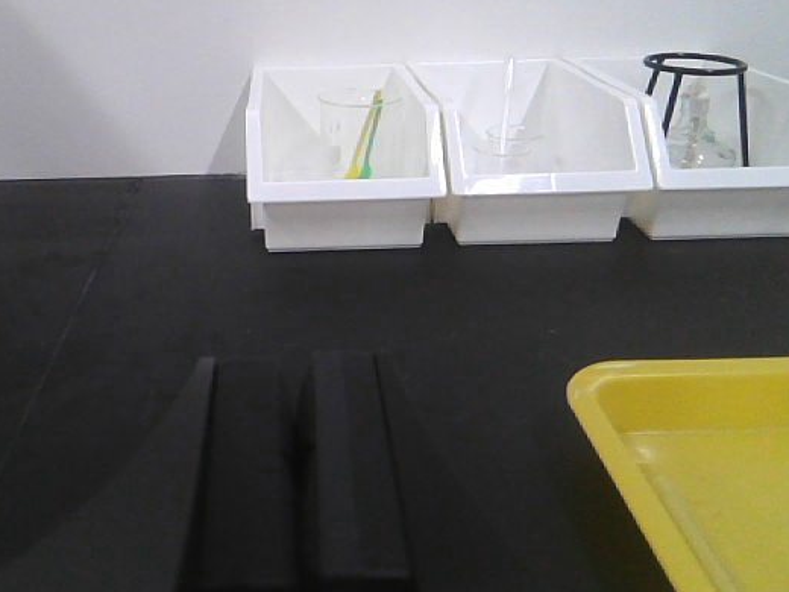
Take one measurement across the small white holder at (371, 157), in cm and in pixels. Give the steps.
Real size ≈ 15.2 cm
Edges: (248, 159), (442, 156)
Size in pixels = √((442 - 248)² + (159 - 156)²) = 194 px
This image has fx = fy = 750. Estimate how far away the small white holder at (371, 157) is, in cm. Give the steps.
Distance = focal length · real size / size in pixels = 750 · 15.2 / 194 = 58.8 cm
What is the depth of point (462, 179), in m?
0.581
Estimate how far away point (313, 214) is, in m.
0.598
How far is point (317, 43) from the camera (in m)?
0.762
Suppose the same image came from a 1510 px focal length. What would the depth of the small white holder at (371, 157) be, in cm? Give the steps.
Distance = focal length · real size / size in pixels = 1510 · 15.2 / 194 = 118.3 cm
